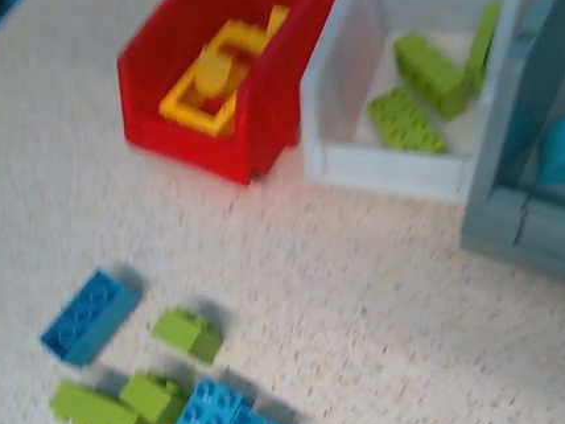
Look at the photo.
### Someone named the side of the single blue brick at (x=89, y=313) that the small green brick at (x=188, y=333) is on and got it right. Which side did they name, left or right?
right

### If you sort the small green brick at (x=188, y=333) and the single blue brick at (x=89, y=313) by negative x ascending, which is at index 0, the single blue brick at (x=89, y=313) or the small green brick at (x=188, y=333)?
the small green brick

